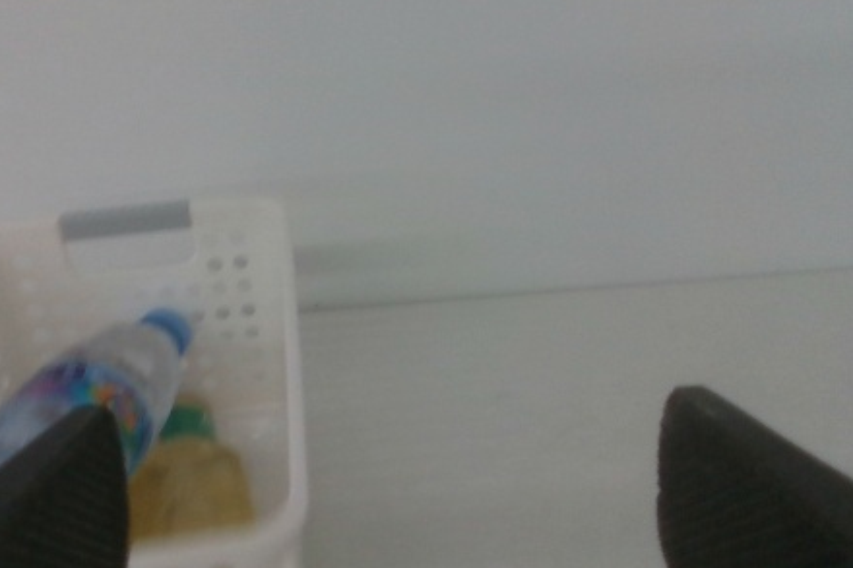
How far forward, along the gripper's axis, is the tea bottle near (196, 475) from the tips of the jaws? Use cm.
26.0 centimeters
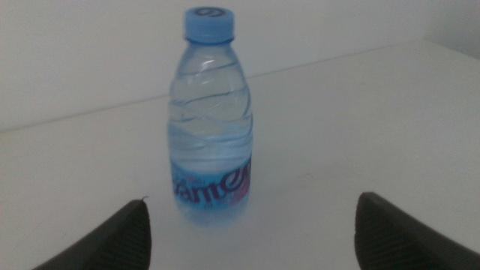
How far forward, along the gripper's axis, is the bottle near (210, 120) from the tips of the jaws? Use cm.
11.9 centimeters
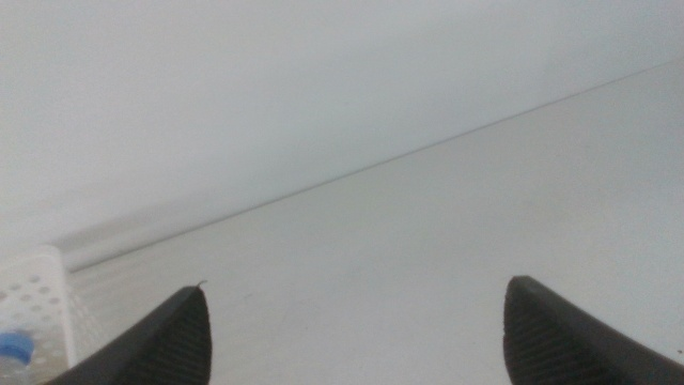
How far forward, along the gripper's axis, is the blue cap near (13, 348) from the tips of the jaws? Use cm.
24.6 centimeters
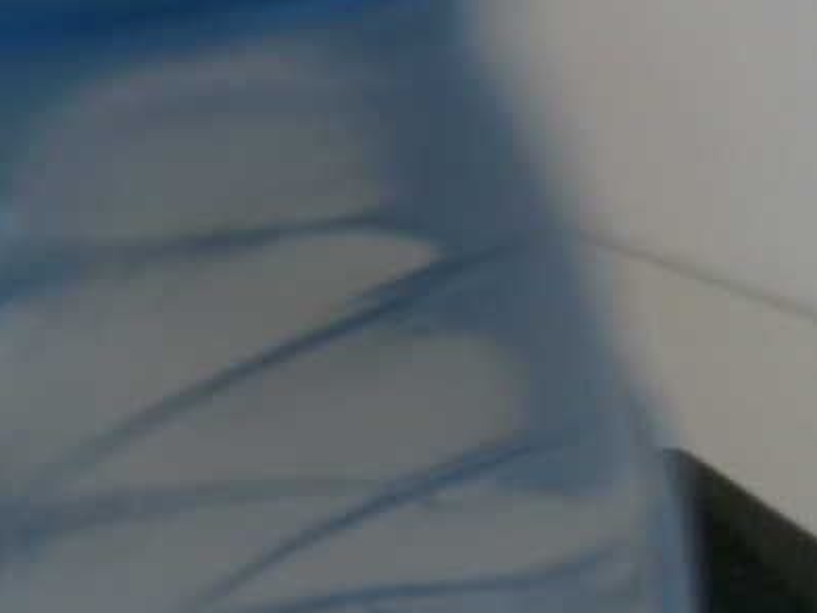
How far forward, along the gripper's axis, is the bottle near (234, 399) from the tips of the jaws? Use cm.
10.2 centimeters
